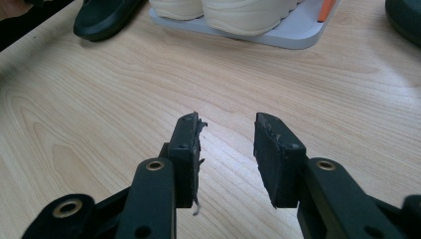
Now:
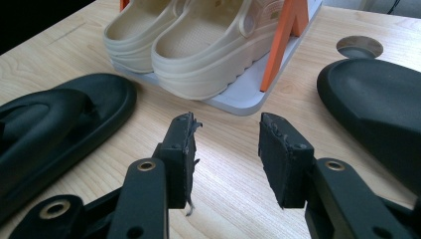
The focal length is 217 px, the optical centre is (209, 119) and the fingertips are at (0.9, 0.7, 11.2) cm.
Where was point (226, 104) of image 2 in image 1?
[281, 37]
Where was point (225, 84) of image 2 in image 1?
[278, 19]
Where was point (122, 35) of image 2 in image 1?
out of view
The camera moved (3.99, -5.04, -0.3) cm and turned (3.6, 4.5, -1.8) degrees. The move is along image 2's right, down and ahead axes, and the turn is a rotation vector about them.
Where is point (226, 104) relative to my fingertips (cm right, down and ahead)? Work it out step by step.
Same point in image 1: (281, 37)
Lens distortion: small
Without the rotation = (281, 37) rotated by (-3.6, -4.5, 1.8) degrees = (263, 56)
Disparity in y = 56 - 104 = -48 px
Pixels from centre = 56 - 119 = -63 px
Depth = (focal length * move down - pixels from centre * move ahead) / disparity = (217 * (-5.04) - (-63) * (-0.3)) / (-48) = (-1093.68 - 18.9) / (-48) = -1112.58 / (-48) = 23.2 cm
Right of the camera = (x - centre x) * depth / focal length = (226 - 209) * 23.2 / 217 = 1.8 cm
Down from the camera = (y - centre y) * depth / focal length = (104 - 119) * 23.2 / 217 = -1.6 cm
Offset = (right, down, depth) - fingertips = (1.8, -1.6, 23.2) - (0.9, 0.7, 11.2) = (0.9, -2.3, 12.0) cm
Between the fingers? no
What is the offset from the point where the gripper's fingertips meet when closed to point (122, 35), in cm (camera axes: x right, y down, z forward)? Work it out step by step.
Same point in image 1: out of view, so can't triangulate
Estimated depth: about 28.7 cm
Right of the camera: about -11.7 cm
Down from the camera: about -11.2 cm
Offset = (right, down, depth) - fingertips = (-11.7, -11.2, 28.7) - (0.9, 0.7, 11.2) = (-12.6, -11.9, 17.5) cm
Between the fingers? no
